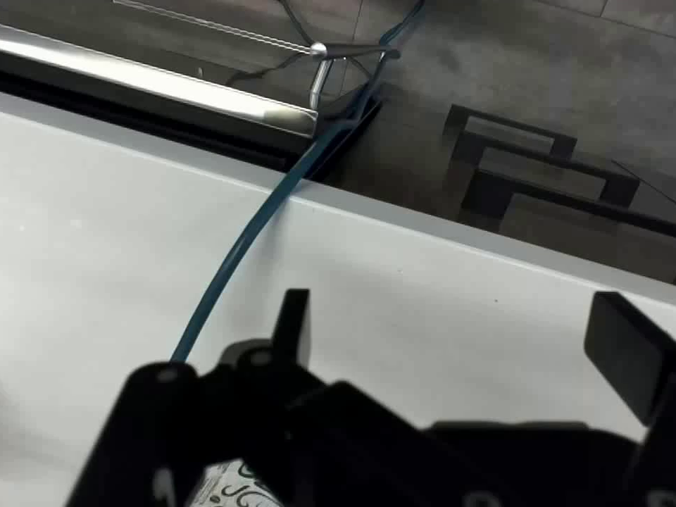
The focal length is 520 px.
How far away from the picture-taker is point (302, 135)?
0.351 m

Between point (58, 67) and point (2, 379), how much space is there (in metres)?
0.249

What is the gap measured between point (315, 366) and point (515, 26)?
3.193 feet

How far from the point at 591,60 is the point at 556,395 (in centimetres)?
95.9

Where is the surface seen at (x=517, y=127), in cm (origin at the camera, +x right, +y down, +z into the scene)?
(39.6, -27.8, 112.9)

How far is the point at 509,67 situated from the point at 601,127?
0.238m

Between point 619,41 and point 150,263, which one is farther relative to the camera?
point 619,41

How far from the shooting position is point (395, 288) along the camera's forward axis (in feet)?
1.076

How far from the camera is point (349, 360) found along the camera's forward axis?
35.3 cm

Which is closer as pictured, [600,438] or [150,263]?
[600,438]

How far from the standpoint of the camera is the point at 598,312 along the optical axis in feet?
0.495

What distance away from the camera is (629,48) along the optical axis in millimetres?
1045

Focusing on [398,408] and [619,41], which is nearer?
[398,408]

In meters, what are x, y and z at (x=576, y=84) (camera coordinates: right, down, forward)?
(0.504, -0.359, 1.084)

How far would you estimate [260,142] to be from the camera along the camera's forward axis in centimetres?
36.8

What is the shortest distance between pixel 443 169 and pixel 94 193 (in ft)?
3.149

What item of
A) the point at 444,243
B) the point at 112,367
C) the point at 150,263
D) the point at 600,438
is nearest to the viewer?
the point at 600,438

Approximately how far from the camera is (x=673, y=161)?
1.105m

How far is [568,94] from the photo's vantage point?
3.586 ft

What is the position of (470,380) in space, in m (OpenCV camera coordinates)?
(0.089, 0.085, 0.343)

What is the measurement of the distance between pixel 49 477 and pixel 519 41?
1089mm

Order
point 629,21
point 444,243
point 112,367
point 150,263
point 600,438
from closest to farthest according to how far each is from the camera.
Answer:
1. point 600,438
2. point 444,243
3. point 150,263
4. point 112,367
5. point 629,21

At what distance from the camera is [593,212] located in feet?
3.445
